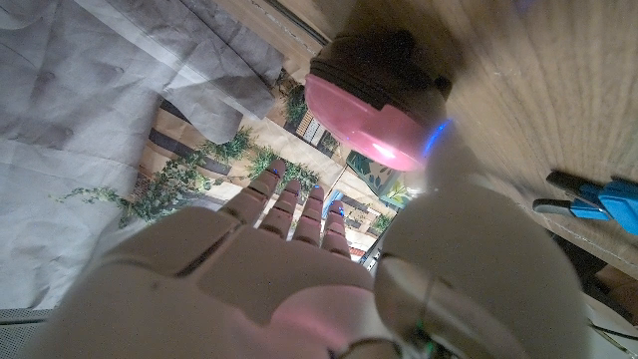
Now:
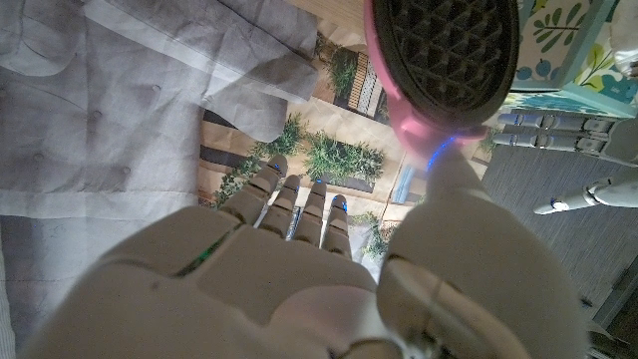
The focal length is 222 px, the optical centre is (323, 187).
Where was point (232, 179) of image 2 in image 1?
[176, 166]
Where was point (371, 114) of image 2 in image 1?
[314, 143]
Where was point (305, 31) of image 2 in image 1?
[272, 64]
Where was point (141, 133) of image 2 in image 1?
[93, 103]
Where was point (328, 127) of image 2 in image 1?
[275, 144]
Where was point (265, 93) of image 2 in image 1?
[224, 102]
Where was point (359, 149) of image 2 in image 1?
[298, 168]
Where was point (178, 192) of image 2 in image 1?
[119, 163]
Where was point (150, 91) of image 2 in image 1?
[112, 70]
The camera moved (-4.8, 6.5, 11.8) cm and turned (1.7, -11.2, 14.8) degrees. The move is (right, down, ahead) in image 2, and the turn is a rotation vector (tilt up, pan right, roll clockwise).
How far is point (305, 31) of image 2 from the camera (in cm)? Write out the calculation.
Same point in image 1: (272, 64)
Lens distortion: small, but non-square pixels can throw off triangulation
Depth by eye ≈ 47.9 cm
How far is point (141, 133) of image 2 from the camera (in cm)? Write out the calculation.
Same point in image 1: (93, 103)
Lens distortion: small, but non-square pixels can throw off triangulation
Depth by eye ≈ 42.7 cm
